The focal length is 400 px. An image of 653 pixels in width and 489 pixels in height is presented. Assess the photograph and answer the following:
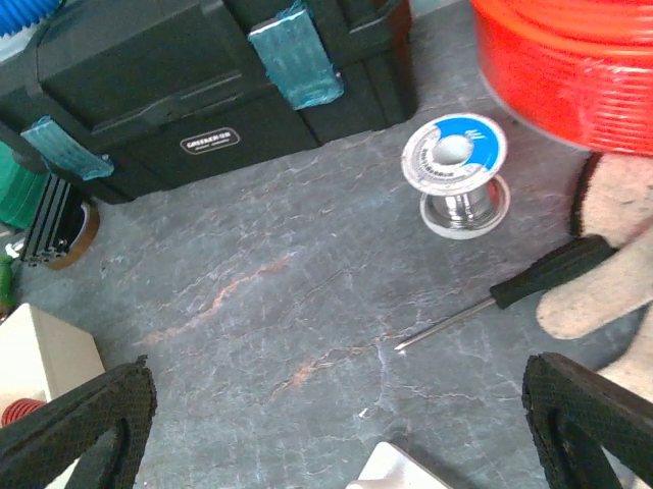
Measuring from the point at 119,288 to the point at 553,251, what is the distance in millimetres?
402

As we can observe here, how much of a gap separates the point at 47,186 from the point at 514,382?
0.576 metres

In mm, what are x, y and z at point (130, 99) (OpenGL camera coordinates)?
(-162, 120, -328)

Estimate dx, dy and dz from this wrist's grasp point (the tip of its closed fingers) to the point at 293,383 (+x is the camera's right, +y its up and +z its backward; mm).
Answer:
(-23, -70, -194)

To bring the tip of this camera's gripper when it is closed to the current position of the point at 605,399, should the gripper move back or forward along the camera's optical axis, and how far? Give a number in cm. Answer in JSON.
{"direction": "back", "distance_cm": 2.9}

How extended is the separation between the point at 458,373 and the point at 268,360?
0.461 feet

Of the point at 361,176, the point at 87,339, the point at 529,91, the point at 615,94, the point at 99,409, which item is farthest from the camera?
the point at 87,339

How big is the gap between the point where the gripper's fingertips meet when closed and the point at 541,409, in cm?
4.8

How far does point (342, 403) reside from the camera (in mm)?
268

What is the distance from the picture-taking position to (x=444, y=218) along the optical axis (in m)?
0.289

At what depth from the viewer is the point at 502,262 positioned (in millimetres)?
268

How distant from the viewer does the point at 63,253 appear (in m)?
0.459

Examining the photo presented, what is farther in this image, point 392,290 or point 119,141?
point 119,141

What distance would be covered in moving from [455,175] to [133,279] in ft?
1.116

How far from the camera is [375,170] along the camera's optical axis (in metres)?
0.348

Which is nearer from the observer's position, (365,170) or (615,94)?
(615,94)

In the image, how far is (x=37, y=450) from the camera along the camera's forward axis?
60 millimetres

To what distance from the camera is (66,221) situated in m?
0.470

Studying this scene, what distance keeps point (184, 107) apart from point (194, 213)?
128 millimetres

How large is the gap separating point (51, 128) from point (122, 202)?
137 millimetres

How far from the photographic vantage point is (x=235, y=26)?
266mm

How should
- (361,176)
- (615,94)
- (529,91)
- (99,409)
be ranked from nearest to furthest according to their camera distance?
(99,409) < (615,94) < (529,91) < (361,176)

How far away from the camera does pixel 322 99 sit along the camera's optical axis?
311 millimetres

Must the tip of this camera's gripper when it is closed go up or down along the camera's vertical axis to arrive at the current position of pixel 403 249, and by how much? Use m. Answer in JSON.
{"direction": "up", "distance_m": 0.028}

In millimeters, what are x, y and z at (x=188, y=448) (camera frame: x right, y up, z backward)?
(-103, -157, -299)

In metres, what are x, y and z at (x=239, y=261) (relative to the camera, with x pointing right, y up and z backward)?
(-0.078, -0.017, -0.366)

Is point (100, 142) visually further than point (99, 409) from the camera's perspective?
Yes
